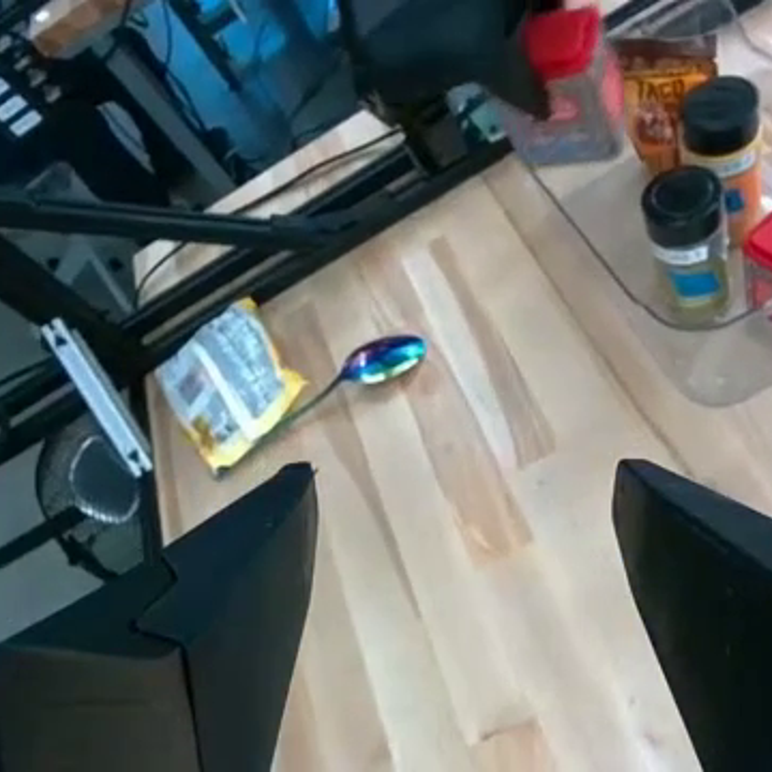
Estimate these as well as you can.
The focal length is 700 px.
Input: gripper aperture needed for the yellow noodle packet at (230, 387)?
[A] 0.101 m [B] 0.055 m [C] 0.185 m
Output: A
